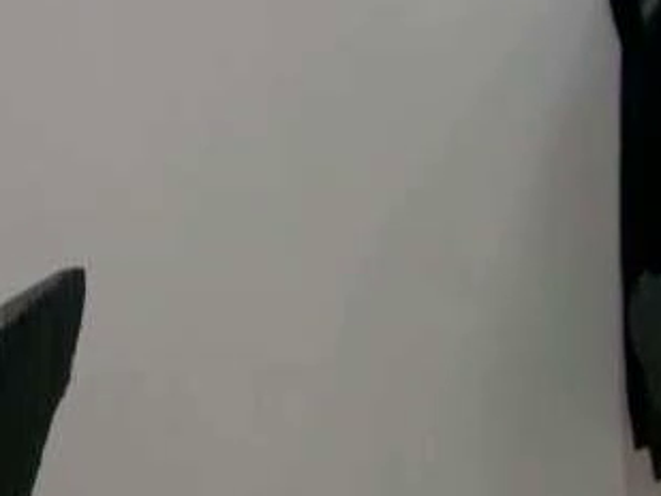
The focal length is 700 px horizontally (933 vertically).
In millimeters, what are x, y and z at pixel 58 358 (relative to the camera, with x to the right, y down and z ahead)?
(-45, 14, 113)

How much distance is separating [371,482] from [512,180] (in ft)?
0.674

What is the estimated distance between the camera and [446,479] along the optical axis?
548mm

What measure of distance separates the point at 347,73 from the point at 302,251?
0.099m

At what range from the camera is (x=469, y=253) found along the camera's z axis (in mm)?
506

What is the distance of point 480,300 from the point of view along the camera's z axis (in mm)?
514

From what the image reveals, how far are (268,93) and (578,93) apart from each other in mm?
211

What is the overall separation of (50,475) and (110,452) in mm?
53

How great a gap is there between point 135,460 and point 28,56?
0.791 feet

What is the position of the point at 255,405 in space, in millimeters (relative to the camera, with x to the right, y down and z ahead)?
(-57, 91, 530)

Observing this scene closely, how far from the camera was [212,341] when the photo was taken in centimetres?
51.7

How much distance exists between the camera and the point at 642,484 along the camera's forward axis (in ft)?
1.813

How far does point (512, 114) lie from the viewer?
19.07 inches

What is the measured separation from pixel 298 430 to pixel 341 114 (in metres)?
0.186

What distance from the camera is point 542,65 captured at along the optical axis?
0.478m

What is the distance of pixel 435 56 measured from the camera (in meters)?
0.475

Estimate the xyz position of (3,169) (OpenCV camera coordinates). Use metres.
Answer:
(-0.232, -0.041, 0.485)

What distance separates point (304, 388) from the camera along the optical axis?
527mm
